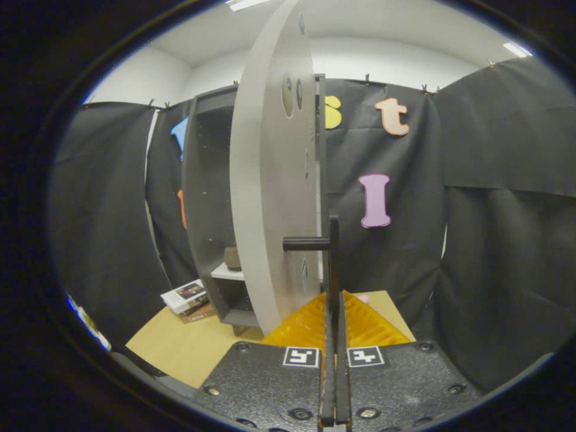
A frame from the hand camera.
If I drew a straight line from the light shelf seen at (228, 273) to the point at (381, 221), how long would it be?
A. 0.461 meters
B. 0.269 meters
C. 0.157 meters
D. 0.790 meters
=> D. 0.790 meters
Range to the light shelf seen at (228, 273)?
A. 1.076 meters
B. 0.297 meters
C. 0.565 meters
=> C. 0.565 meters
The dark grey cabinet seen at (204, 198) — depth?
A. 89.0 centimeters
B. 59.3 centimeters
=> B. 59.3 centimeters
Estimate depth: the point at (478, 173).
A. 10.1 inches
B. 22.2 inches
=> B. 22.2 inches
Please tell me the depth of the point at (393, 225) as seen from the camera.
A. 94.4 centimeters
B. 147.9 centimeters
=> A. 94.4 centimeters
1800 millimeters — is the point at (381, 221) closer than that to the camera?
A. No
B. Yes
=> B. Yes
